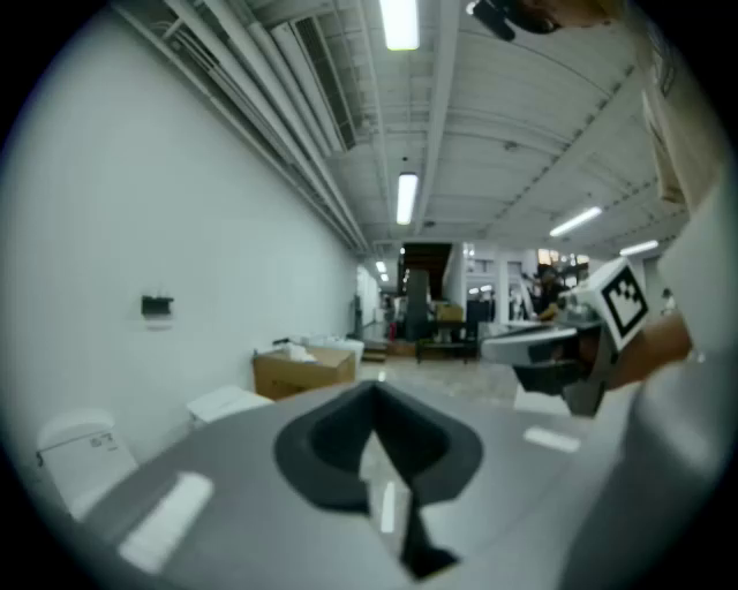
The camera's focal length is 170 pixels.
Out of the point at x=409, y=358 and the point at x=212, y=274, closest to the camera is the point at x=212, y=274.
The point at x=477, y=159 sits 1.58 metres from the camera.
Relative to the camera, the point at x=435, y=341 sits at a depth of 3.44 metres.
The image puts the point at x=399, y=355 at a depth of 3.64 metres.
